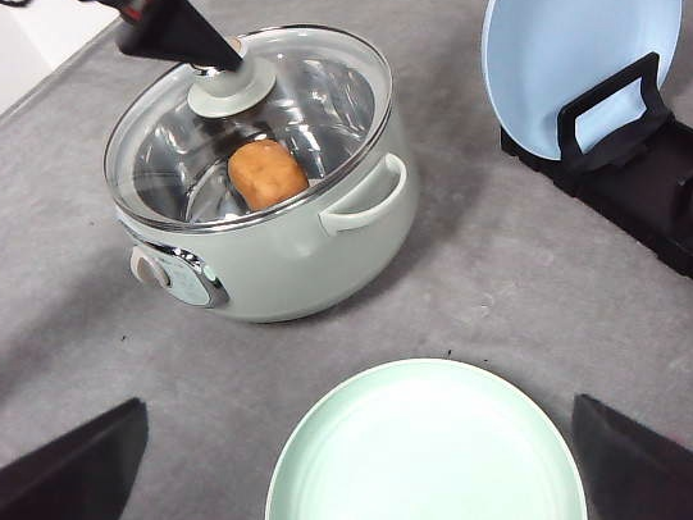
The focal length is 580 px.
Tell me how far into the scene point (112, 381) sits, measured from the camera. Give it in cm. Roughly is fine.

51 centimetres.

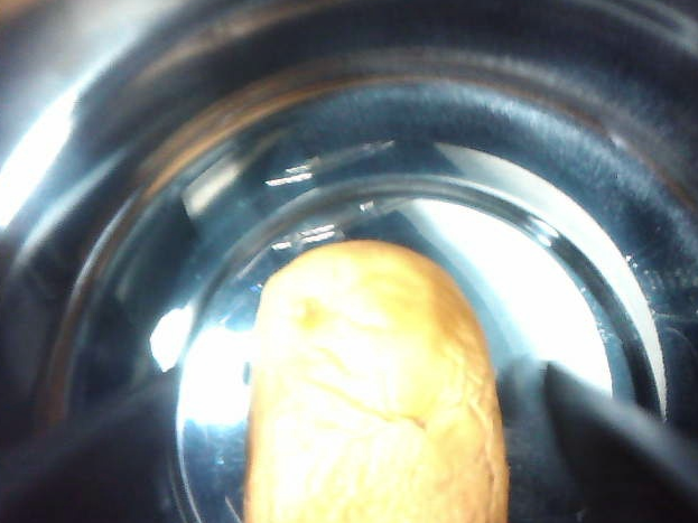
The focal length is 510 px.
Tell me how far into the scene point (294, 35) sits, measured from the camera. Give it in cm. Roughly is fine.

12 centimetres.

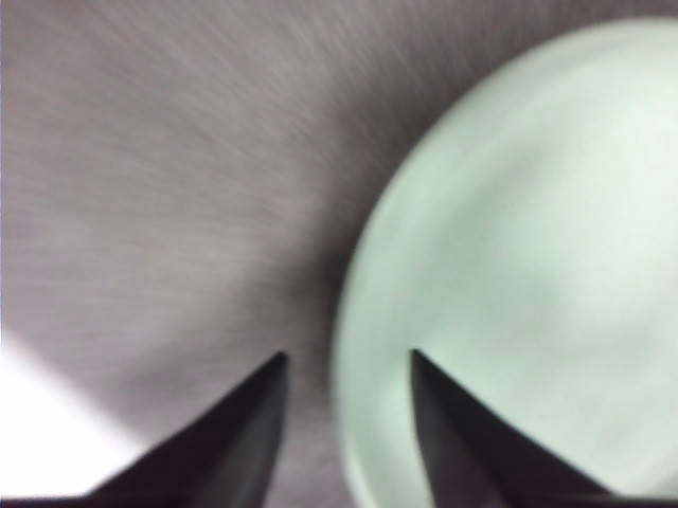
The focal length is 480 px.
Tell me how far into the scene point (53, 286) sits, measured from the camera. Give it in cm. Roughly is fine.

14 centimetres.

